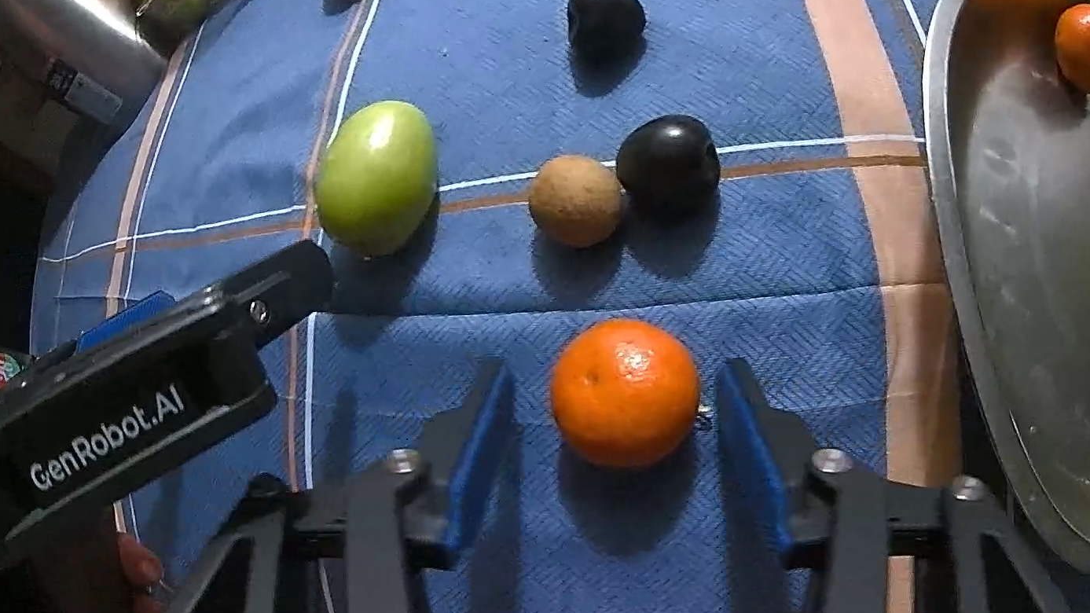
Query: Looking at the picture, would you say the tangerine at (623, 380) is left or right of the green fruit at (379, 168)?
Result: Right
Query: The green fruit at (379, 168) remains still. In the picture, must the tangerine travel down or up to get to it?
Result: Up
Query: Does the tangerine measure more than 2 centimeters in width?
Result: Yes
